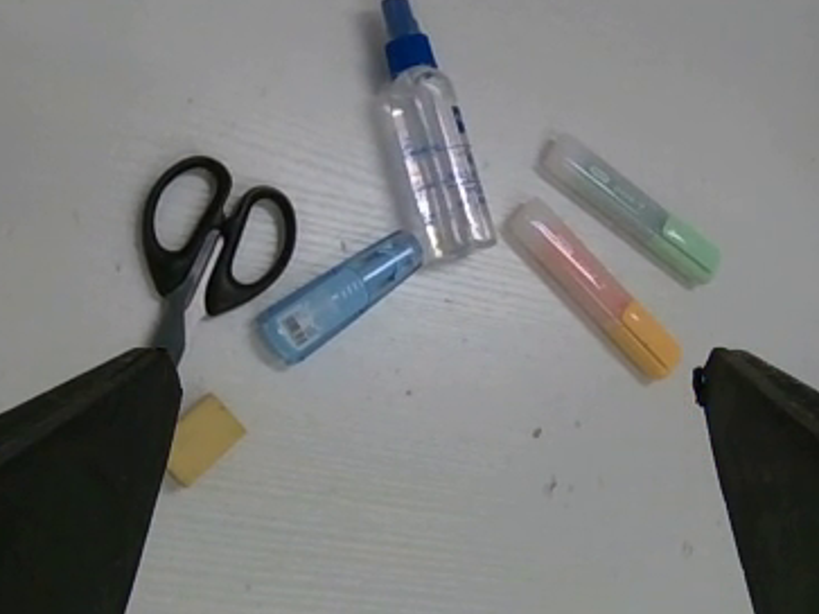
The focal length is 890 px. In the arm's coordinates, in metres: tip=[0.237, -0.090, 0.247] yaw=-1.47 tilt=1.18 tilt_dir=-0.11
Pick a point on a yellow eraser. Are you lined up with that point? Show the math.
Yellow eraser: at (206, 443)
Where the gripper would land if lowered straight down: (198, 437)
Gap right in the picture ≈ 0.004 m
Gap up in the picture ≈ -0.002 m
Picture right, in the arm's axes = (cos(yaw), sin(yaw)) = (cos(-1.47), sin(-1.47)) = (0.101, -0.995)
Picture up, in the arm's axes = (-sin(yaw), cos(yaw)) = (0.995, 0.101)
Move = gap right × picture right + gap up × picture up = 0.004 × (0.101, -0.995) + (-0.002) × (0.995, 0.101) = (-0.002, -0.004) m
Goal = tip + move = (0.237, -0.090) + (-0.002, -0.004) = (0.235, -0.094) m
Distance to move = √((-0.002)² + (-0.004)²) = 0.004 m
Lined up (within 0.02 m)? 0.004 < 0.02, so yes
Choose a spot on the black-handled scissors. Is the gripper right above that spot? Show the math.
Black-handled scissors: at (210, 240)
Where the gripper would land if lowered straight down: (198, 437)
Gap right in the picture ≈ 0.001 m
Gap up in the picture ≈ 0.081 m
Picture right, in the arm's axes = (cos(yaw), sin(yaw)) = (cos(-1.47), sin(-1.47)) = (0.101, -0.995)
Picture up, in the arm's axes = (-sin(yaw), cos(yaw)) = (0.995, 0.101)
Move = gap right × picture right + gap up × picture up = 0.001 × (0.101, -0.995) + 0.081 × (0.995, 0.101) = (0.081, 0.007) m
Goal = tip + move = (0.237, -0.090) + (0.081, 0.007) = (0.318, -0.083) m
Distance to move = √(0.081² + 0.007²) = 0.081 m
Lined up (within 0.02 m)? 0.081 ≥ 0.02, so no
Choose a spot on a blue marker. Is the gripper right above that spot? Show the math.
Blue marker: at (337, 299)
Where the gripper would land if lowered straight down: (198, 437)
Gap right in the picture ≈ 0.055 m
Gap up in the picture ≈ 0.060 m
Picture right, in the arm's axes = (cos(yaw), sin(yaw)) = (cos(-1.47), sin(-1.47)) = (0.101, -0.995)
Picture up, in the arm's axes = (-sin(yaw), cos(yaw)) = (0.995, 0.101)
Move = gap right × picture right + gap up × picture up = 0.055 × (0.101, -0.995) + 0.060 × (0.995, 0.101) = (0.065, -0.049) m
Goal = tip + move = (0.237, -0.090) + (0.065, -0.049) = (0.302, -0.139) m
Distance to move = √(0.065² + (-0.049)²) = 0.081 m
Lined up (within 0.02 m)? 0.081 ≥ 0.02, so no
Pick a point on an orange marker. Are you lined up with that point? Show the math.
Orange marker: at (592, 290)
Where the gripper would land if lowered straight down: (198, 437)
Gap right in the picture ≈ 0.190 m
Gap up in the picture ≈ 0.077 m
Picture right, in the arm's axes = (cos(yaw), sin(yaw)) = (cos(-1.47), sin(-1.47)) = (0.101, -0.995)
Picture up, in the arm's axes = (-sin(yaw), cos(yaw)) = (0.995, 0.101)
Move = gap right × picture right + gap up × picture up = 0.190 × (0.101, -0.995) + 0.077 × (0.995, 0.101) = (0.096, -0.181) m
Goal = tip + move = (0.237, -0.090) + (0.096, -0.181) = (0.333, -0.271) m
Distance to move = √(0.096² + (-0.181)²) = 0.205 m
Lined up (within 0.02 m)? 0.205 ≥ 0.02, so no
